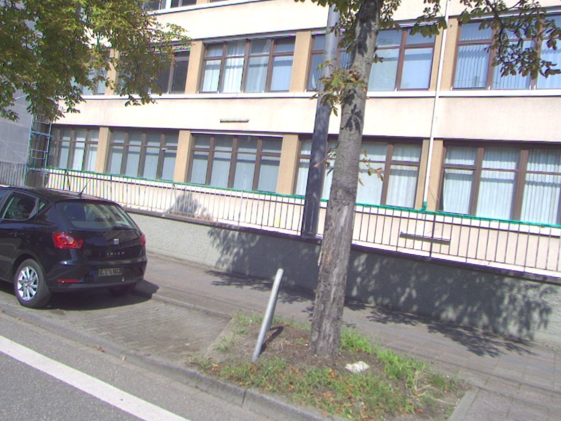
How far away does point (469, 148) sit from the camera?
17013 mm

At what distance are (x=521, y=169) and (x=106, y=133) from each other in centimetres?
2018

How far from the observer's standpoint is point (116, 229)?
20.7 ft

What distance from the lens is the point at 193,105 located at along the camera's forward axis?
22.9 metres

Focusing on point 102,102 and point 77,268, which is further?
point 102,102

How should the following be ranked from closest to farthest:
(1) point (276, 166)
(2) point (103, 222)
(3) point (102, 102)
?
1. (2) point (103, 222)
2. (1) point (276, 166)
3. (3) point (102, 102)

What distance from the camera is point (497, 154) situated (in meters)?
16.6

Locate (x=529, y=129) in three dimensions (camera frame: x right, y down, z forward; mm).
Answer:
(7980, -2492, 15639)

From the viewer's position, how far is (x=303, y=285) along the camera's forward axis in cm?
928

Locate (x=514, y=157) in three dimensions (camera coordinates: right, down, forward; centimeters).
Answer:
(782, -172, 1628)

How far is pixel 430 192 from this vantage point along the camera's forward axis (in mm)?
17108

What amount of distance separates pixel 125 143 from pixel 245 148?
24.9 feet

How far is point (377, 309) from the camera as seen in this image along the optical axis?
8244 millimetres

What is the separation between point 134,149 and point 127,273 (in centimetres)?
2015

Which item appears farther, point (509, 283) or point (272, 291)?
point (272, 291)

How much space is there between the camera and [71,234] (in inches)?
234

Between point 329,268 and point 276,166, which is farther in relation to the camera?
point 276,166

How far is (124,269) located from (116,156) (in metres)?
21.3

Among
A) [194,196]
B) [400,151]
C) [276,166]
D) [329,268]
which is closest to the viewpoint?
[329,268]

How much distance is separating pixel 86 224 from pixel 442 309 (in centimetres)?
565

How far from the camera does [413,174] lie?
58.9ft

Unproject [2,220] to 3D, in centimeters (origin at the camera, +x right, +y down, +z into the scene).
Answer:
(-379, 13, 649)

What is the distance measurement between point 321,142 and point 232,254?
2.94 metres
